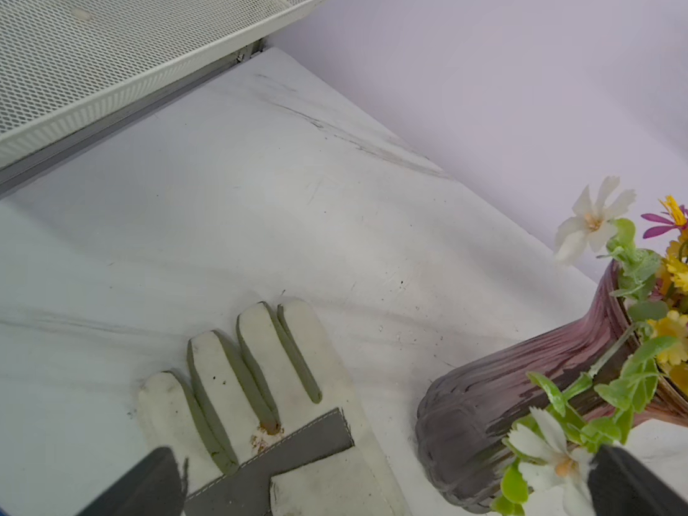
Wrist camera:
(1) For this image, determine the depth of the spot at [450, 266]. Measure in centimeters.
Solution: approximately 48.9 cm
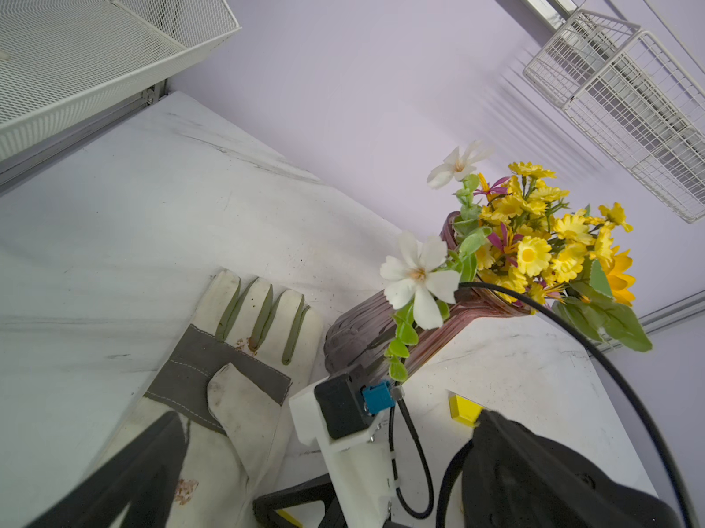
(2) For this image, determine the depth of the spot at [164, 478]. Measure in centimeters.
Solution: approximately 8.2 cm
